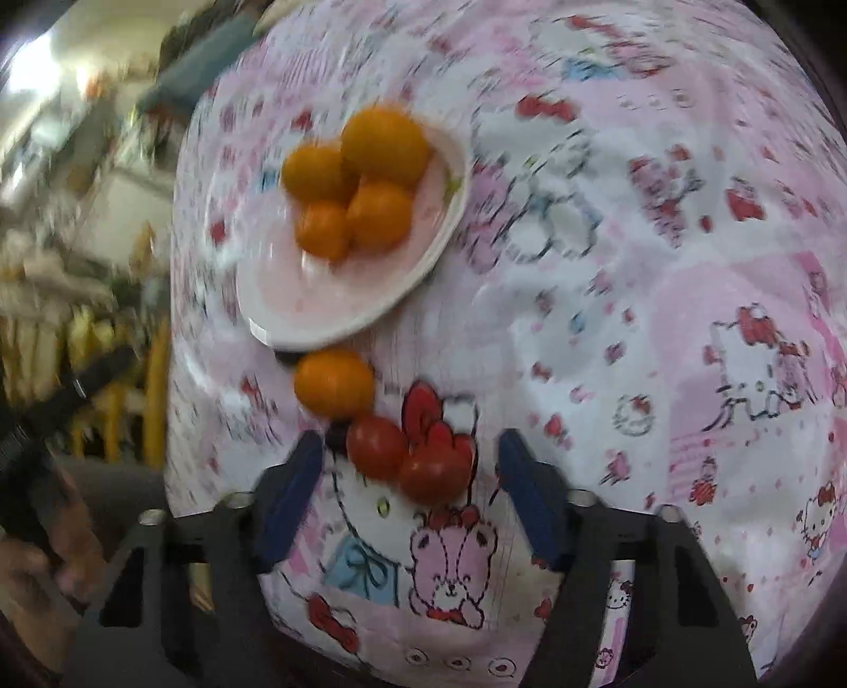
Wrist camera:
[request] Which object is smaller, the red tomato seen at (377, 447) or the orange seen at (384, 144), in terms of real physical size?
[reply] the red tomato
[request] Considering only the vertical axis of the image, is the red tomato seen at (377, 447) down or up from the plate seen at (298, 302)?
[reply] down
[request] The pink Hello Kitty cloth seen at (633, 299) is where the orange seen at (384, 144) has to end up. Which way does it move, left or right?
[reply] right
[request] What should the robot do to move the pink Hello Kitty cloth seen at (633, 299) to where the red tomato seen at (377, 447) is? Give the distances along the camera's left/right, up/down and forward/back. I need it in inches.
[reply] left by 4.7 inches, down by 2.7 inches, forward by 1.1 inches
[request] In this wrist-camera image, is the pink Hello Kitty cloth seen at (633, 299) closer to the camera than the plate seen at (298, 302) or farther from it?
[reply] closer
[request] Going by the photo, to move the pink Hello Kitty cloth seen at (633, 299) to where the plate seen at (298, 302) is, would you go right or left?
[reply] left
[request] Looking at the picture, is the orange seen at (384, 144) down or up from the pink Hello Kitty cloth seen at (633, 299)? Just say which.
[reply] up
